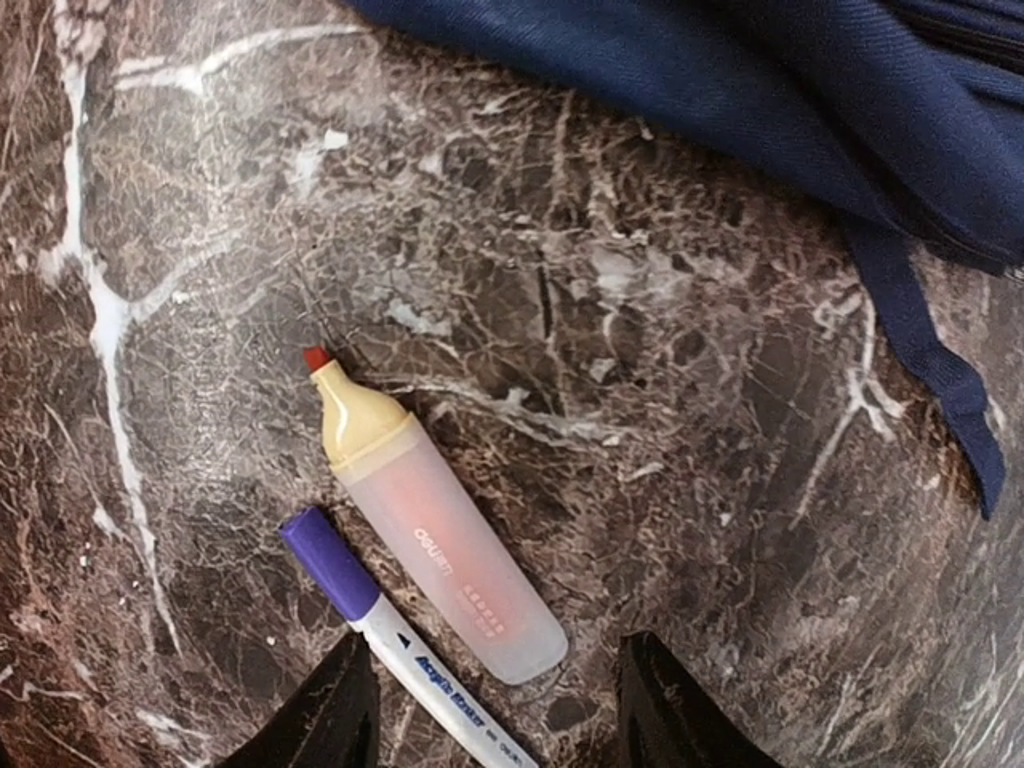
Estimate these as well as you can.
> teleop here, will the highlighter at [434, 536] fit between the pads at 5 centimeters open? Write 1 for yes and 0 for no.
1
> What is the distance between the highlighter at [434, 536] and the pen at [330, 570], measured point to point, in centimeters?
2.9 centimeters
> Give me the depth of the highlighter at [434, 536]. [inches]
4.8 inches
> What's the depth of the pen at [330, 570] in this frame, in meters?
0.126 meters
